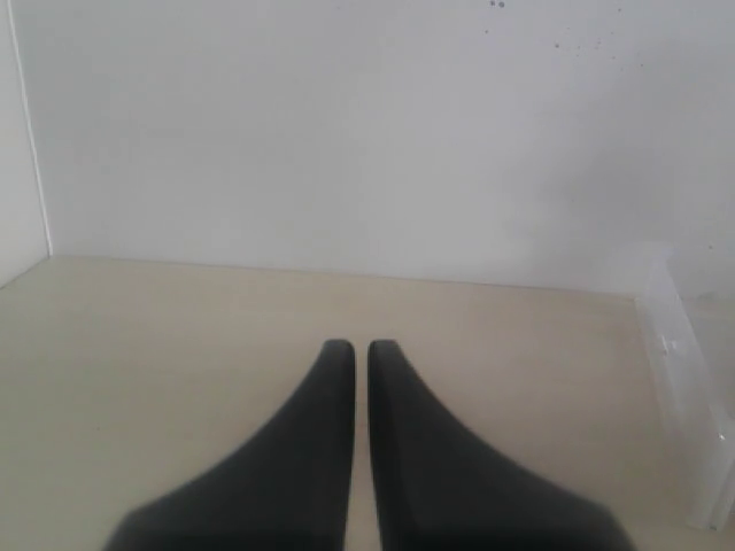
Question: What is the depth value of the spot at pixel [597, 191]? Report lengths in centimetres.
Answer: 59.2 centimeters

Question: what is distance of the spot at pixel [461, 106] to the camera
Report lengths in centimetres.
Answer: 57.2 centimeters

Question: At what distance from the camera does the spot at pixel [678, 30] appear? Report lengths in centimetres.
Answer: 52.6 centimeters

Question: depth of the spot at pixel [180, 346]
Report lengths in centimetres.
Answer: 53.2 centimeters

